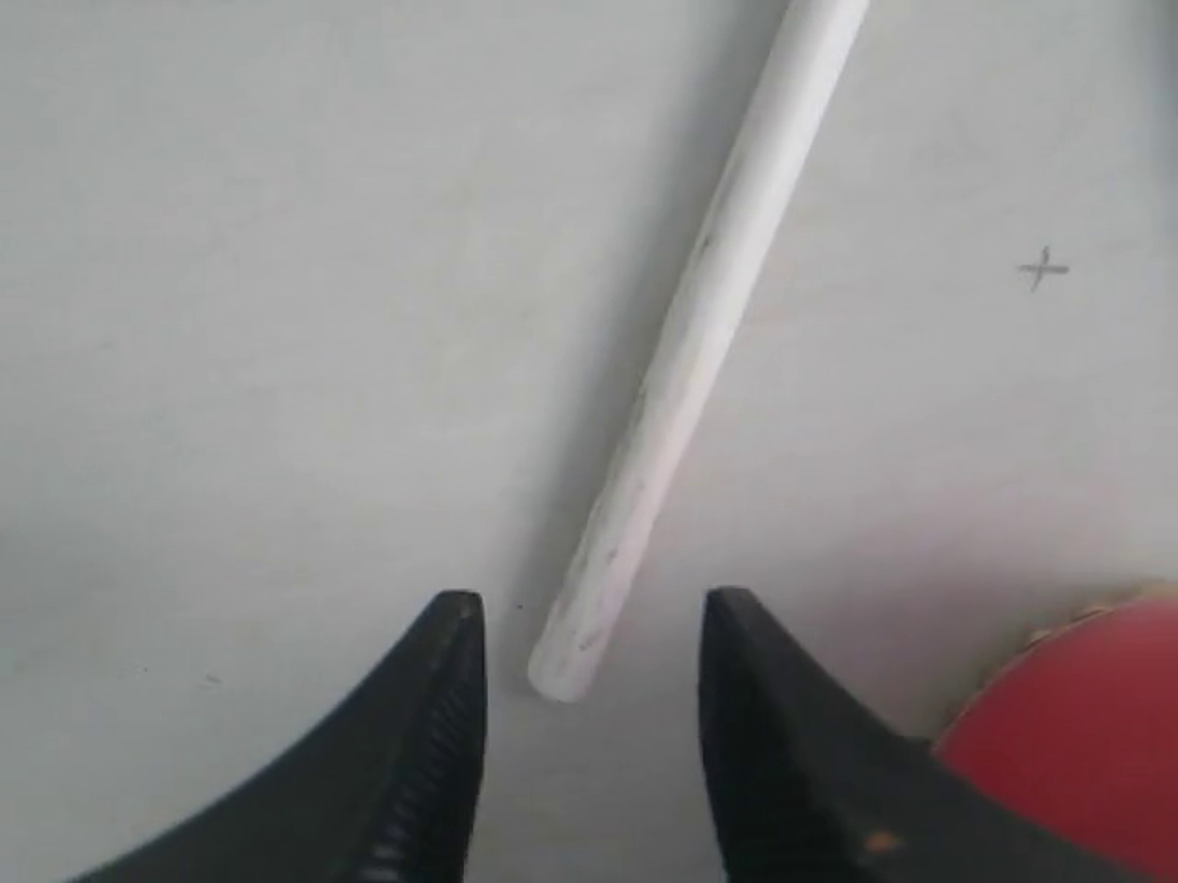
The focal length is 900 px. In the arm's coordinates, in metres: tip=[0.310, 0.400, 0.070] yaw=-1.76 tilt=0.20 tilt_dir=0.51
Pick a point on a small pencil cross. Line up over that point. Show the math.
Small pencil cross: pixel (1044, 271)
Going straight down, the gripper lands at: (635, 482)
Error right in the image ≈ 0.081 m
Error up in the image ≈ 0.049 m
Image right, in the arm's axes = (cos(yaw), sin(yaw)) = (cos(-1.76), sin(-1.76)) = (-0.188, -0.982)
Image up, in the arm's axes = (-sin(yaw), cos(yaw)) = (0.982, -0.188)
Move = error right × image right + error up × image up = 0.081 × (-0.188, -0.982) + 0.049 × (0.982, -0.188) = (0.033, -0.089) m
Goal = tip + move = (0.310, 0.400) + (0.033, -0.089) = (0.343, 0.311) m
Distance to move = √(0.033² + (-0.089)²) = 0.095 m
Lined up to begin with (within 0.02 m)? 0.095 ≥ 0.02, so no
